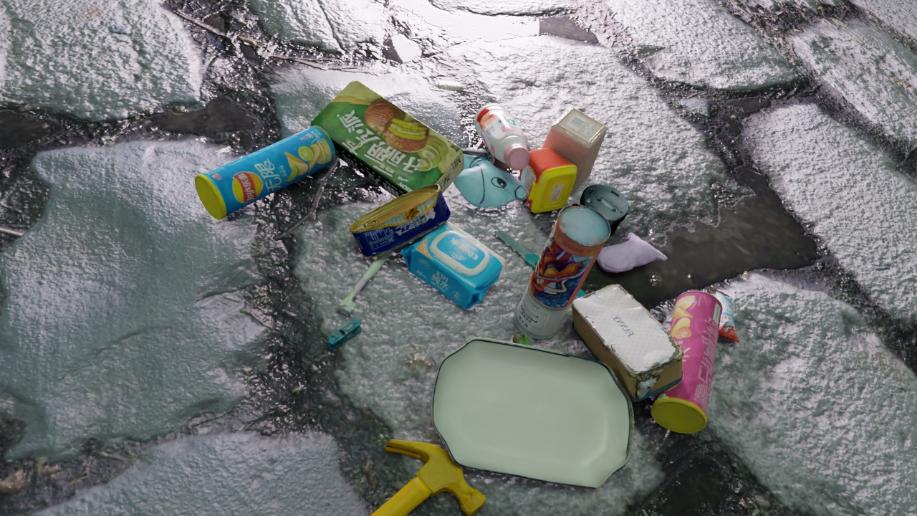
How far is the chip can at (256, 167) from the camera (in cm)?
101.2
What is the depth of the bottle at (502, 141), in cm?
112.6
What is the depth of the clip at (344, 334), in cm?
88.3
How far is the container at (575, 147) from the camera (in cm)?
115.4
